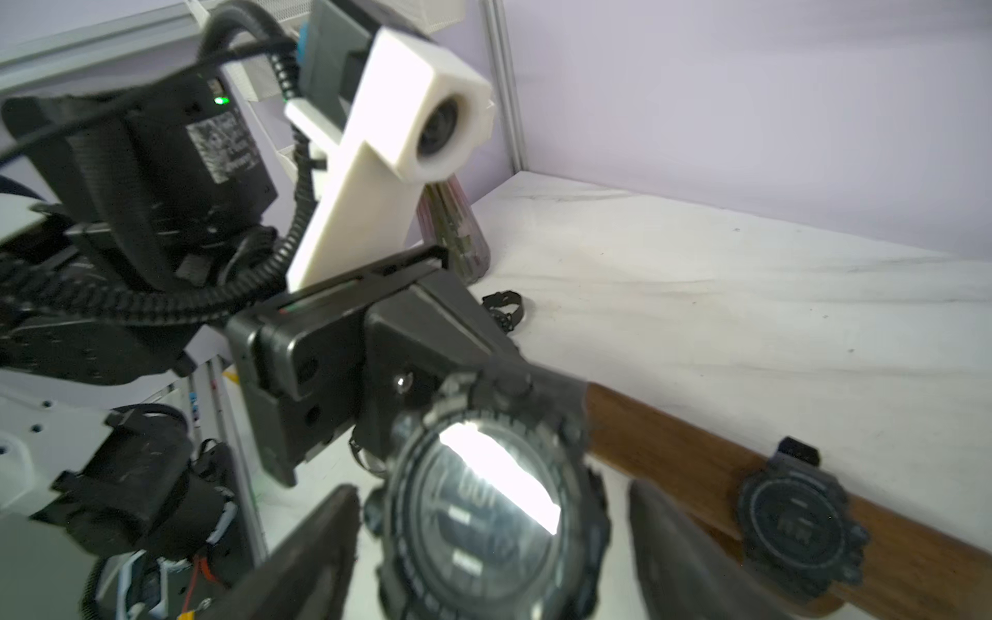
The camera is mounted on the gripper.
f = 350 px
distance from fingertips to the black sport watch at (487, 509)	0.034 meters
